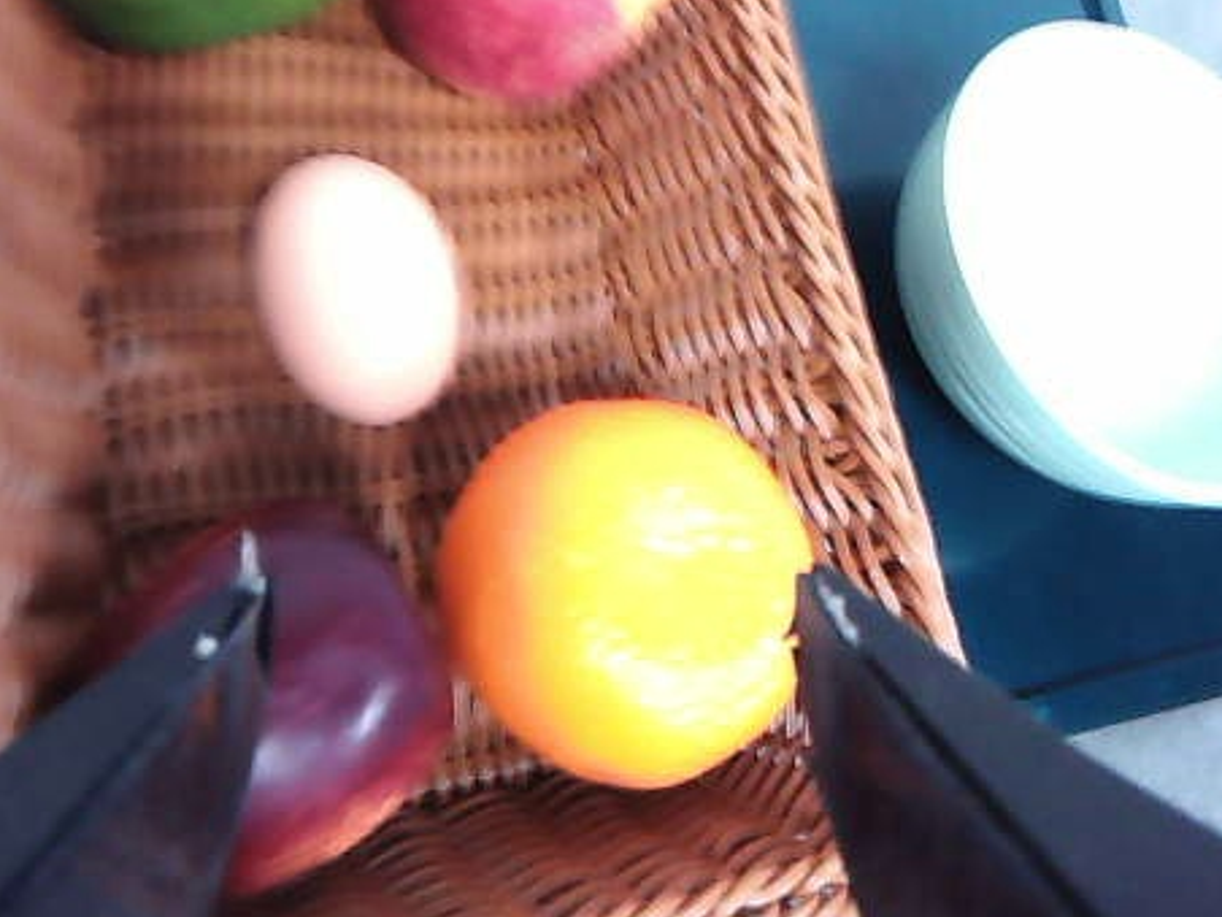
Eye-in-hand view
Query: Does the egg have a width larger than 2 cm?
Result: yep
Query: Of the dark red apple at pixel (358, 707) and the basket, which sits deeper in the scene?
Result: basket
